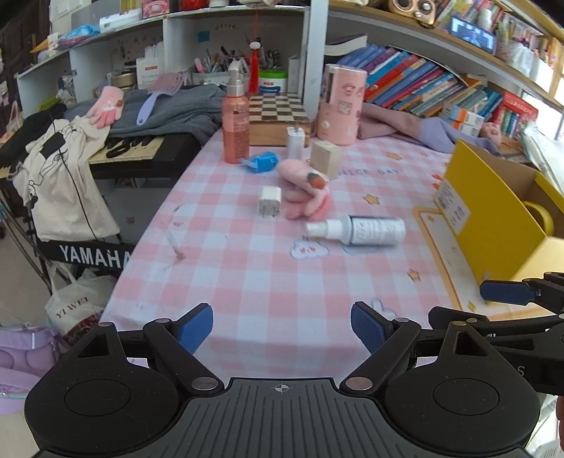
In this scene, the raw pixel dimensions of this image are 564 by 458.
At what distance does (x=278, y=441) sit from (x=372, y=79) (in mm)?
797

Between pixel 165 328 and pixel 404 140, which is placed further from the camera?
pixel 404 140

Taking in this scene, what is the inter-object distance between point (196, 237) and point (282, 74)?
22.76 inches

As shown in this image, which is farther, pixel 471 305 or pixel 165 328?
pixel 471 305

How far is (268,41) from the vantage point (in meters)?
0.687

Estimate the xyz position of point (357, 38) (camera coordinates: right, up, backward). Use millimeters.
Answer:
(188, 521, -502)

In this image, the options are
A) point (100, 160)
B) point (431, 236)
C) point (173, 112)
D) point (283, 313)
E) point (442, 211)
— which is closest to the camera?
point (283, 313)

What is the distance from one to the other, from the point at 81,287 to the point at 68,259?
0.125m

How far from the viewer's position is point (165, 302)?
0.229m

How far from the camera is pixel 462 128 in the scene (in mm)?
605

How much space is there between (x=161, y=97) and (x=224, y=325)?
0.555 metres

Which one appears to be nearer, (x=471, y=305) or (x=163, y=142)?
(x=471, y=305)

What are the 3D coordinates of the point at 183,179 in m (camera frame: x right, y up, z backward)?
(-0.154, 0.098, -0.380)

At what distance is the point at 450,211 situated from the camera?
13.28 inches

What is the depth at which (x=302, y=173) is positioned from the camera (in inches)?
13.30

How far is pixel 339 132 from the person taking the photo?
48.6cm

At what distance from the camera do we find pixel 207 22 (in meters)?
0.652

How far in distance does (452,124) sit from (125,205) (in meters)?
1.240

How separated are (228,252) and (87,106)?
2.112ft

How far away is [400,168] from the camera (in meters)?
0.460

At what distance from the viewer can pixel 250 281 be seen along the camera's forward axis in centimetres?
25.5

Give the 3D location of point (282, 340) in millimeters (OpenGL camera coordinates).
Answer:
(-1, -82, -213)

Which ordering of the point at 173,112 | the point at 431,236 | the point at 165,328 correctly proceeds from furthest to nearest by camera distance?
the point at 173,112
the point at 431,236
the point at 165,328
